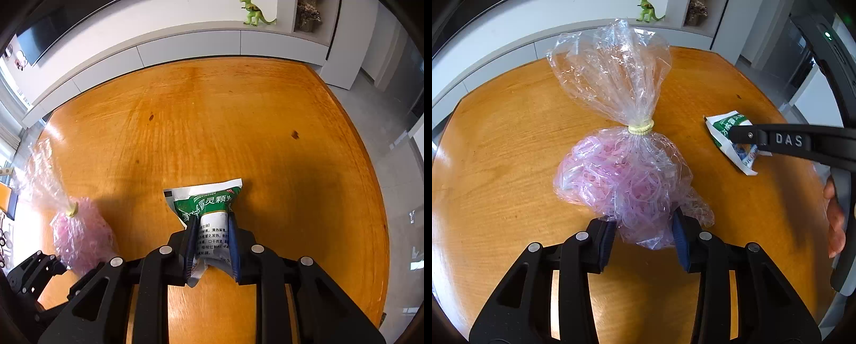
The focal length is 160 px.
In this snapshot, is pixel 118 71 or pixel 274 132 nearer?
pixel 274 132

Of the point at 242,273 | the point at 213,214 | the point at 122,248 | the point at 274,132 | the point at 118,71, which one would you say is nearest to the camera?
the point at 242,273

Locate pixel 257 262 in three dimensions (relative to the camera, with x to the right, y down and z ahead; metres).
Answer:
(0.021, 0.039, 0.067)

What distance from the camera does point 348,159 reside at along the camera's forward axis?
0.16 m

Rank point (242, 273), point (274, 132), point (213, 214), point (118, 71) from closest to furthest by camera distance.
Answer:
point (242, 273), point (213, 214), point (274, 132), point (118, 71)

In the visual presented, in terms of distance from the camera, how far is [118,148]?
0.627 feet

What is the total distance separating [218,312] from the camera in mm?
107

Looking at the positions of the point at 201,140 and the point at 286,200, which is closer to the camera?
the point at 286,200

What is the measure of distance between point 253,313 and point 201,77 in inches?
13.05

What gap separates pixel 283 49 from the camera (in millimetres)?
733

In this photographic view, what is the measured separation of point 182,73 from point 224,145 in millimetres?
195

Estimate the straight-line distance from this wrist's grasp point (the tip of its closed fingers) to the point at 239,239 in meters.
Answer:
0.05

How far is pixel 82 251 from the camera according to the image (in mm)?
89

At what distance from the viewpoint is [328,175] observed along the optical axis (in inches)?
5.98

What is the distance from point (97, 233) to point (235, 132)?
0.571 feet

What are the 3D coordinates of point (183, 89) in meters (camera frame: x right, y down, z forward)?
(-0.044, -0.141, 0.230)

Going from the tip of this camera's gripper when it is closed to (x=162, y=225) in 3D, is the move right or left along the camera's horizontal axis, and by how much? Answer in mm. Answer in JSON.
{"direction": "left", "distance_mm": 49}

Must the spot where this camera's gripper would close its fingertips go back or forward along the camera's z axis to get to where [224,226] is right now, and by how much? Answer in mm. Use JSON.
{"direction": "back", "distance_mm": 34}

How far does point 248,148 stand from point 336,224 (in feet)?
0.42

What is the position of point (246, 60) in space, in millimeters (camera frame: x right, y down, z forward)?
(72, -241, 266)

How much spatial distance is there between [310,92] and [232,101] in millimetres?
148

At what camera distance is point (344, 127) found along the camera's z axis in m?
0.18

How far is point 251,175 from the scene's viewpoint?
0.16m

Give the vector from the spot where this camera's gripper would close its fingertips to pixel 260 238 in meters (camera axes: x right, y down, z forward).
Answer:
(0.042, 0.017, 0.005)

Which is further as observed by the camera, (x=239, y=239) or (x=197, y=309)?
(x=197, y=309)

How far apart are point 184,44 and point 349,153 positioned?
1032mm

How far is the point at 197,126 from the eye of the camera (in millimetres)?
193
